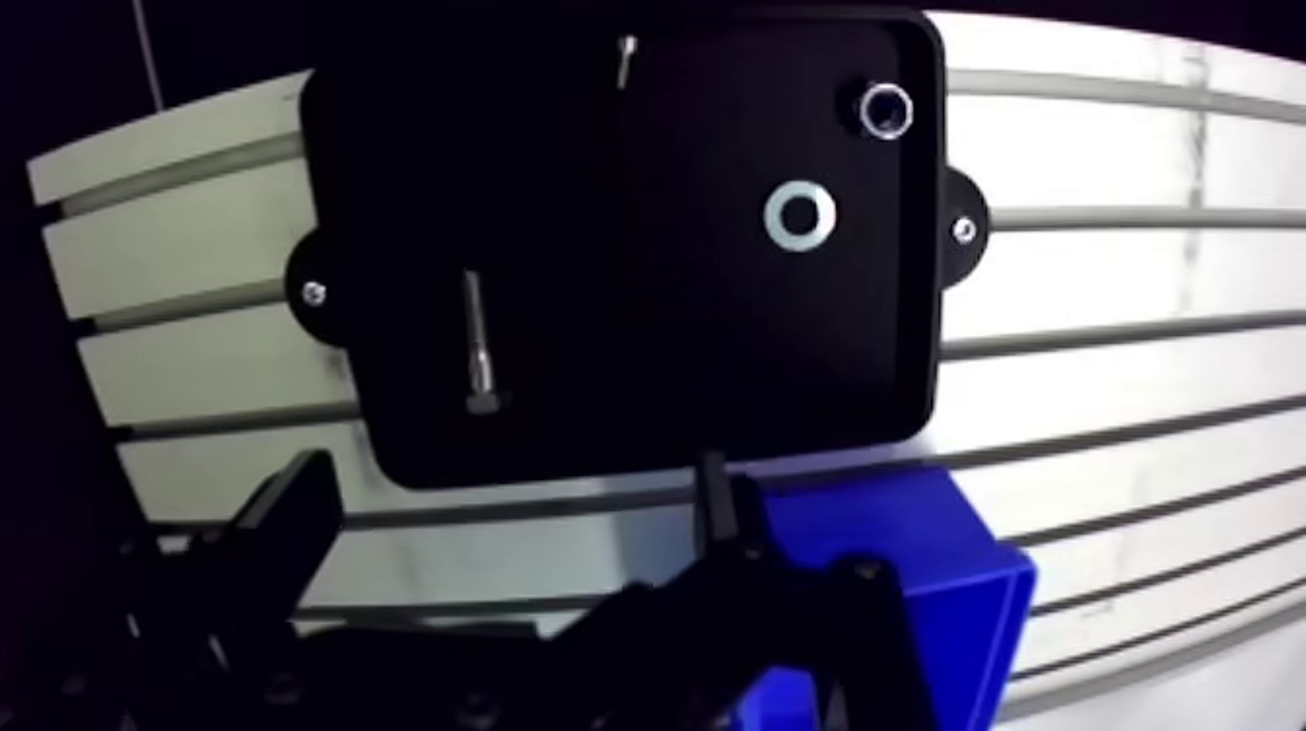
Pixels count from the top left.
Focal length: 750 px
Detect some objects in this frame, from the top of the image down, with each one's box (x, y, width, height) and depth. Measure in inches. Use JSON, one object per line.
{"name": "black tray", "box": [292, 10, 654, 478], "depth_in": 9.3}
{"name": "metal washer", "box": [762, 181, 76, 72], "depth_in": 9.0}
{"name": "silver metal bolt", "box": [464, 270, 37, 146], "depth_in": 9.4}
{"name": "small metal screw", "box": [264, 673, 37, 33], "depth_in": 3.2}

